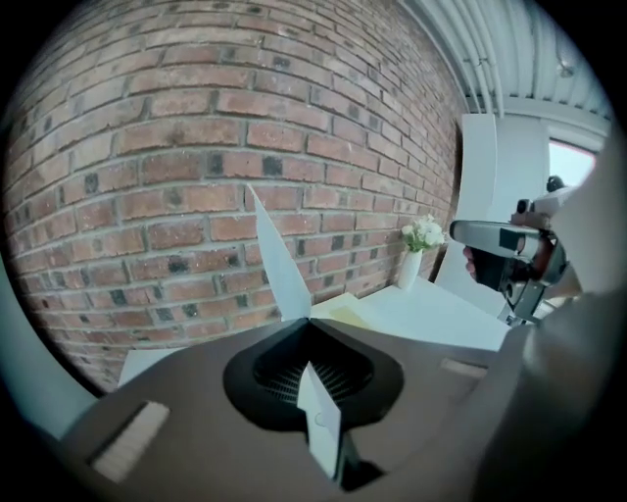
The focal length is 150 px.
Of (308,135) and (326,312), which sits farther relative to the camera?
(326,312)

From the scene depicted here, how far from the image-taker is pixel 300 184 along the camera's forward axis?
0.30 metres

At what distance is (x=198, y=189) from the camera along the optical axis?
0.689 feet

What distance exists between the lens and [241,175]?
0.24 m

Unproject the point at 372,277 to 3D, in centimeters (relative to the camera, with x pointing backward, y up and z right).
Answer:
(-56.5, -11.7, 24.2)

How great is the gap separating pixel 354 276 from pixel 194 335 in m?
0.51

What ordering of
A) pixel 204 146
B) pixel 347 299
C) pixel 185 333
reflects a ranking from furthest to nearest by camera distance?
pixel 347 299, pixel 185 333, pixel 204 146

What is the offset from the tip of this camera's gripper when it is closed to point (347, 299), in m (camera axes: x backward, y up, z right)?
(-0.341, -0.108, 0.103)

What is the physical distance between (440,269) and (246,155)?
146.5 centimetres

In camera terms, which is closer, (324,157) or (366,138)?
(324,157)

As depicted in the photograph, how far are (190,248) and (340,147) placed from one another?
391 millimetres

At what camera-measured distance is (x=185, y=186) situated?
19.7 cm

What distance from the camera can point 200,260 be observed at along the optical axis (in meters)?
0.25

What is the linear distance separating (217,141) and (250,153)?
0.06 m

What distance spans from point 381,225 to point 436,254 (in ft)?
3.15

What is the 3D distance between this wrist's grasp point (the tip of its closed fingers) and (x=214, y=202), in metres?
0.26

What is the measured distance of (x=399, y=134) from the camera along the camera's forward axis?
15.52 inches

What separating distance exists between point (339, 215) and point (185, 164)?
1.143 ft

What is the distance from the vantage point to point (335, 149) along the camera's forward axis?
1.013 feet

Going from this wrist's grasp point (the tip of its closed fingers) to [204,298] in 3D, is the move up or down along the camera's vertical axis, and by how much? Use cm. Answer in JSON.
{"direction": "down", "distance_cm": 5.5}

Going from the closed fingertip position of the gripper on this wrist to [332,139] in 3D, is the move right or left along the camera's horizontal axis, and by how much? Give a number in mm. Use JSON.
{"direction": "right", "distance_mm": 39}

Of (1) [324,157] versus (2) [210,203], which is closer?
(2) [210,203]

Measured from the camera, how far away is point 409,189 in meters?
0.52

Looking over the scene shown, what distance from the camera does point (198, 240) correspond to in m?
0.24

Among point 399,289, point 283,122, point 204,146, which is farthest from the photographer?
point 399,289

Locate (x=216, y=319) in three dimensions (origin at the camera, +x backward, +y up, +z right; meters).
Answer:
(-0.299, -0.169, -0.231)

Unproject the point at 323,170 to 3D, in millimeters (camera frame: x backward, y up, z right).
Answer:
(-315, 180, 26)
